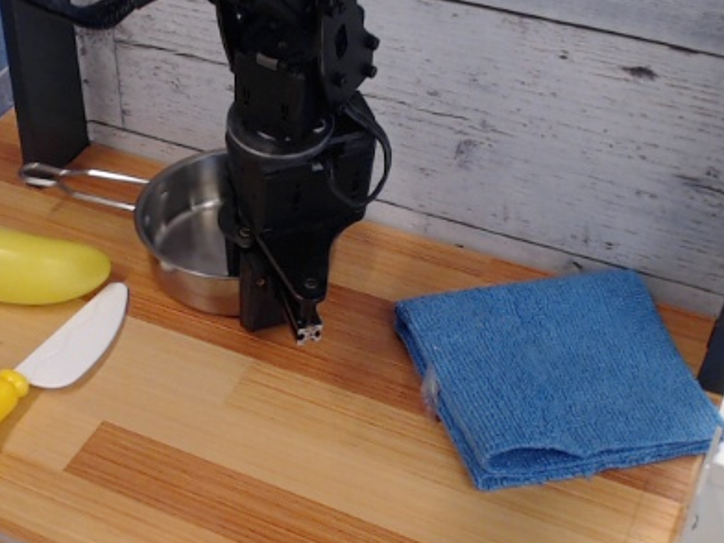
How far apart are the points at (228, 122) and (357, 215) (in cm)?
7.0
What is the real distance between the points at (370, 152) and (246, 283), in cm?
7.7
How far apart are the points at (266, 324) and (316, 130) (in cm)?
10.5
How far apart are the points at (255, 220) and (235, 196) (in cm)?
3.9
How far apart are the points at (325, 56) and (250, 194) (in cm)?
8.1
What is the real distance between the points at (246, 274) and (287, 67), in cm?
10.3
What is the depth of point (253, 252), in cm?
49.0
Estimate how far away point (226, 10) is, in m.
0.384
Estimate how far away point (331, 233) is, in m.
0.445
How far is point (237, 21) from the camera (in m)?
0.395
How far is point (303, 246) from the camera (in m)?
0.440
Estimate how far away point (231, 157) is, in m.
0.468
